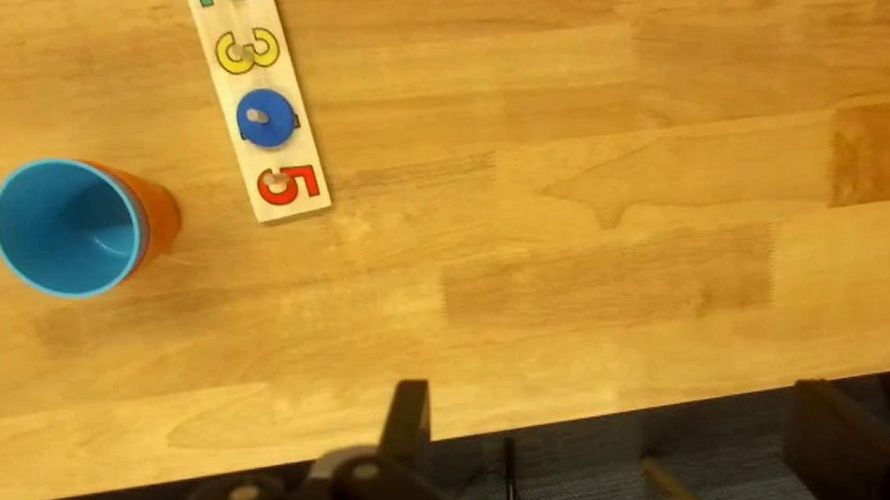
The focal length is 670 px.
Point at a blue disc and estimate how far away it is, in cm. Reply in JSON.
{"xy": [262, 103], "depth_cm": 45.9}
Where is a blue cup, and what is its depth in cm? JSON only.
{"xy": [68, 226], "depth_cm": 42.8}
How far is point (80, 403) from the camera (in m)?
0.501
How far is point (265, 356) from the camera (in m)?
0.508
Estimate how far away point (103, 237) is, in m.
0.451
